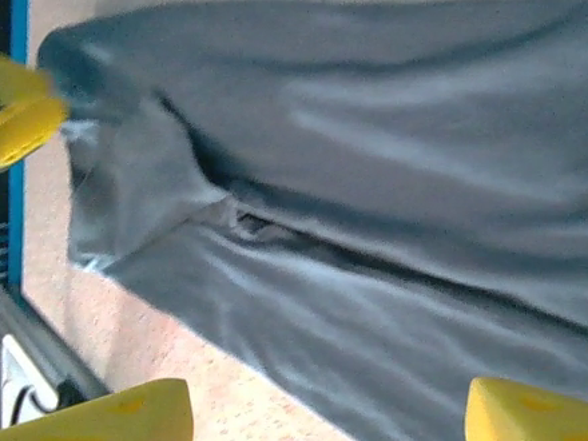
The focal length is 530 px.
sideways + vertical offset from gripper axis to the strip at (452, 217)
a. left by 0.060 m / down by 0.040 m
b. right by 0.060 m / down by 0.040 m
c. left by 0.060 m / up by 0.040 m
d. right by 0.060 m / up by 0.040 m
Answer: b.
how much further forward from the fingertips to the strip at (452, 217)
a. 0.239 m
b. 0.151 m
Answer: b.
